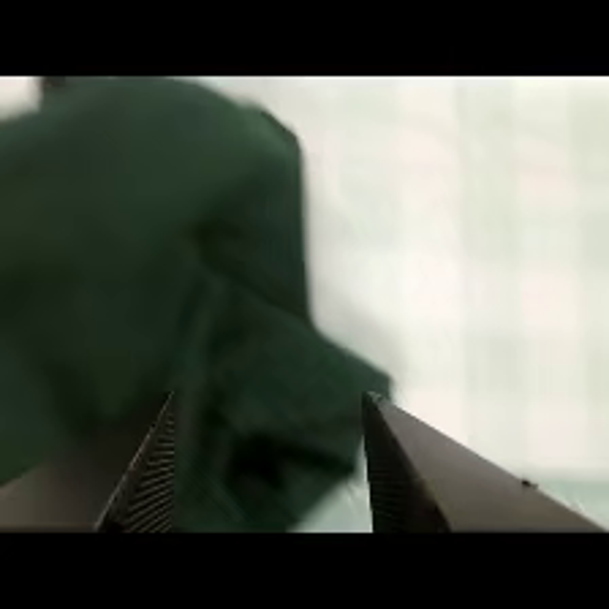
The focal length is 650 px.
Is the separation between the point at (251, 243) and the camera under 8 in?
Nope
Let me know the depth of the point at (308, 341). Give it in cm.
37.3 cm
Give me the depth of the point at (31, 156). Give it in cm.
33.8 cm
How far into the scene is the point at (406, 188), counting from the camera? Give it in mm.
407 mm
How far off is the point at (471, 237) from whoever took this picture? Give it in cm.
41.0 cm
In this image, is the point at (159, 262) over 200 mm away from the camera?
Yep
